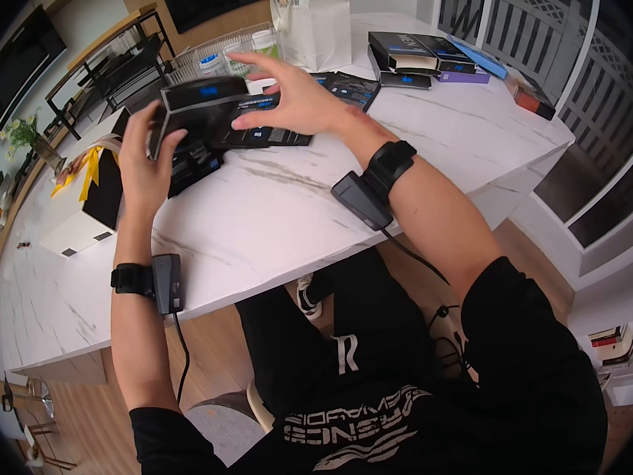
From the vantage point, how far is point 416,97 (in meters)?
0.38

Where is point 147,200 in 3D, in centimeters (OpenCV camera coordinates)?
(-20.3, -4.4, 24.0)

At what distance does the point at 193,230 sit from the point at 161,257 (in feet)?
0.24

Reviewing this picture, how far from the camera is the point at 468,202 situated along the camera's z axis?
0.23 metres

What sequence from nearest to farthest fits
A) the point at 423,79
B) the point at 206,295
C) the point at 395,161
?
the point at 395,161 → the point at 206,295 → the point at 423,79

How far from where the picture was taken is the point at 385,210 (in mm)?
253

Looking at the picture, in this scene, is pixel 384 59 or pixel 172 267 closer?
pixel 172 267

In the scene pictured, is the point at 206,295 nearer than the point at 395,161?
No

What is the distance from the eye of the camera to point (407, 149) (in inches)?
9.41

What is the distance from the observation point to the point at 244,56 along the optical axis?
8.57 inches

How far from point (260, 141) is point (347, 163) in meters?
0.14

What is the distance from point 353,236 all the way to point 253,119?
0.18 meters

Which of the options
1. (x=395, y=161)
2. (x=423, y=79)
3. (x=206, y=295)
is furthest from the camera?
(x=423, y=79)

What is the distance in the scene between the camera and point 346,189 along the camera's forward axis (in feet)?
0.83

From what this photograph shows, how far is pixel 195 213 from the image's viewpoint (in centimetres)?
31.6

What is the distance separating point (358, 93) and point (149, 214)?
0.39m

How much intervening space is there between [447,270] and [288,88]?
0.27m

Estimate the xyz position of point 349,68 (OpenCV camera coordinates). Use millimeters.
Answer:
(72, -369, 438)

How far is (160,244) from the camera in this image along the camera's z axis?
0.31 metres

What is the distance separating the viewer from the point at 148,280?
9.28 inches

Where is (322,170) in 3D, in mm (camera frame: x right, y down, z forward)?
(8, -90, 324)

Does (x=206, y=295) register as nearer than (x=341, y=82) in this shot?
Yes

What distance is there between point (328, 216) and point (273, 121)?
13.1 cm
